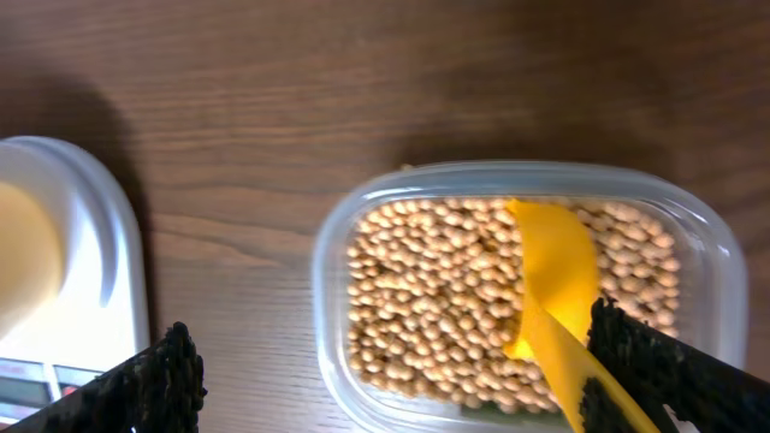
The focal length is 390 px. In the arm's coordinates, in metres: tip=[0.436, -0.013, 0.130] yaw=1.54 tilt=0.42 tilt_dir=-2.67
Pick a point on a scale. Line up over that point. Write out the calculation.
Scale: pixel (87, 331)
Going straight down, the gripper lands at: (419, 283)
Error right in the picture ≈ -0.234 m
Error up in the picture ≈ -0.058 m
Picture right, in the arm's axes = (cos(yaw), sin(yaw)) = (cos(1.54), sin(1.54)) = (0.031, 1.000)
Picture up, in the arm's axes = (-sin(yaw), cos(yaw)) = (-1.000, 0.031)
Move = error right × picture right + error up × picture up = -0.234 × (0.031, 1.000) + (-0.058) × (-1.000, 0.031) = (0.051, -0.236) m
New position = tip + move = (0.436, -0.013) + (0.051, -0.236) = (0.487, -0.249) m
Distance to move = √(0.051² + (-0.236)²) = 0.241 m
Lined up already (within 0.02 m)? 0.241 ≥ 0.02, so no
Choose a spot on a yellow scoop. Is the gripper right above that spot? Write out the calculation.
Yellow scoop: pixel (560, 254)
Going straight down, the gripper lands at: (419, 283)
Error right in the picture ≈ 0.053 m
Error up in the picture ≈ 0.019 m
Picture right, in the arm's axes = (cos(yaw), sin(yaw)) = (cos(1.54), sin(1.54)) = (0.031, 1.000)
Picture up, in the arm's axes = (-sin(yaw), cos(yaw)) = (-1.000, 0.031)
Move = error right × picture right + error up × picture up = 0.053 × (0.031, 1.000) + 0.019 × (-1.000, 0.031) = (-0.017, 0.054) m
New position = tip + move = (0.436, -0.013) + (-0.017, 0.054) = (0.419, 0.041) m
Distance to move = √((-0.017)² + 0.054²) = 0.057 m
Lined up (within 0.02 m)? 0.057 ≥ 0.02, so no
